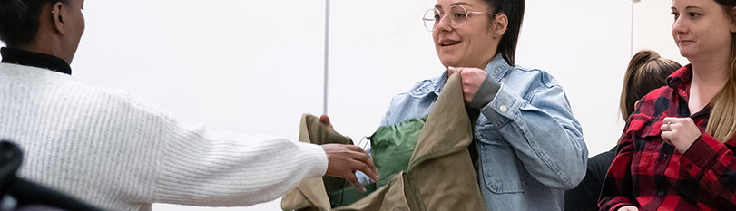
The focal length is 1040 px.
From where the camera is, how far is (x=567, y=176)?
2000mm

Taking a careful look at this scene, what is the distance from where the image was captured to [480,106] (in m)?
2.00

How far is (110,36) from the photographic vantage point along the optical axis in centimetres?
313

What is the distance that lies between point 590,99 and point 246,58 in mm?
1720

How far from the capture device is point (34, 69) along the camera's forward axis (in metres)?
1.54

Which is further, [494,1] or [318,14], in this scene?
[318,14]

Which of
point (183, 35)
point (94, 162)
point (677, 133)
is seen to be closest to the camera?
point (94, 162)

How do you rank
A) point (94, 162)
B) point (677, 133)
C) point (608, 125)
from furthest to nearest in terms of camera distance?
point (608, 125), point (677, 133), point (94, 162)

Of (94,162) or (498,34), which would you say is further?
(498,34)

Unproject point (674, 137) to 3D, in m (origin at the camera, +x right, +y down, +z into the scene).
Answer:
(0.58, 0.06, 1.95)

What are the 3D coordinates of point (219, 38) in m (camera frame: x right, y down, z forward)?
(-0.48, -0.21, 3.34)

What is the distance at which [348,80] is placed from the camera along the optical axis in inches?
145

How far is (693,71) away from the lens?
2170 millimetres

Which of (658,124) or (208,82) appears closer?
(658,124)

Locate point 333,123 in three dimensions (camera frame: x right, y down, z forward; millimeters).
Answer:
(-119, 63, 3600)

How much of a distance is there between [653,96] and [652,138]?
0.18 m

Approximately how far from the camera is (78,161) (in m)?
1.48

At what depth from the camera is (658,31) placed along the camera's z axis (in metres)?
4.88

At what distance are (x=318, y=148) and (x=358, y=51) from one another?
1.99 metres

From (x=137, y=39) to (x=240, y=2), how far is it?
1.25ft

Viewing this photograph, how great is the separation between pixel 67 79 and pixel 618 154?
1.18 meters

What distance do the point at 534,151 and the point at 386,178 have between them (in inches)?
11.4

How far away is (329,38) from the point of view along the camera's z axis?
362cm
